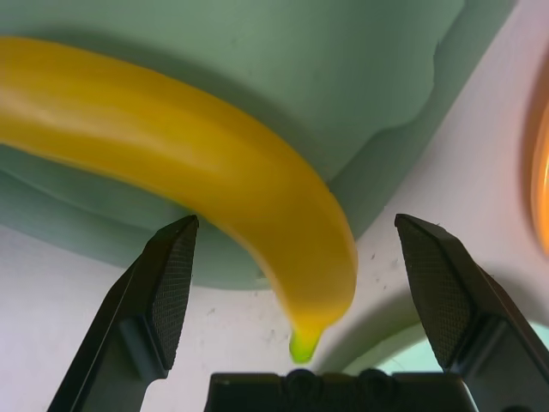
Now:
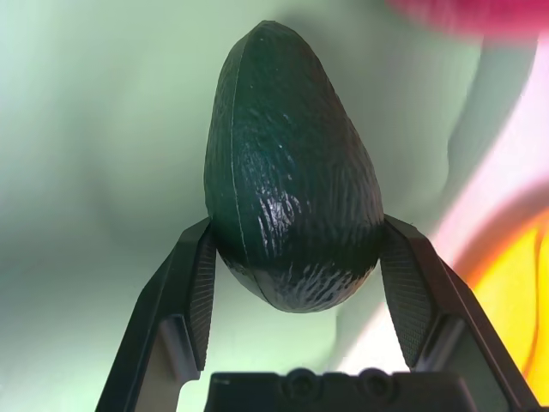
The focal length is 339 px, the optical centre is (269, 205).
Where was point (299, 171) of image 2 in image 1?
out of view
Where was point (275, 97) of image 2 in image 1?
out of view
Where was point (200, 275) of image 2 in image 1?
on the gripper
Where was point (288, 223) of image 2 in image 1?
out of view
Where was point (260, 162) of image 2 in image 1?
out of view
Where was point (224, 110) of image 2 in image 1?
out of view
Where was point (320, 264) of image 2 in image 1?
moved
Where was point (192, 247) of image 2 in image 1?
on the gripper
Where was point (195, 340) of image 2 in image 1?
on the gripper
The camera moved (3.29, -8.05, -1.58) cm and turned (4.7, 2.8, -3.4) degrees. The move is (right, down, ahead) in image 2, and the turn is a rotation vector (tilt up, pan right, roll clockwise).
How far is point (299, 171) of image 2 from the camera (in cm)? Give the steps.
Match in image 1: out of view, so can't triangulate
Depth ≈ 10.1 cm
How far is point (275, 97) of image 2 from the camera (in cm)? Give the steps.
Match in image 1: out of view, so can't triangulate
Depth ≈ 10.1 cm
